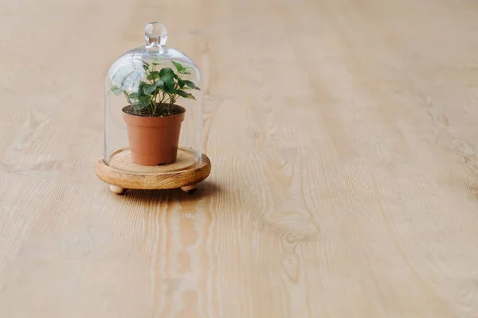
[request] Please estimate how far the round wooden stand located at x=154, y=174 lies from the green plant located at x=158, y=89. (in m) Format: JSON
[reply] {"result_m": 0.1}
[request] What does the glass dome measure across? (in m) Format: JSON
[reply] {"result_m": 0.1}
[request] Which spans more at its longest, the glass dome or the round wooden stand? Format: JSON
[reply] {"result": "glass dome"}
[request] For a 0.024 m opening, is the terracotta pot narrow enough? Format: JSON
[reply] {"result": false}
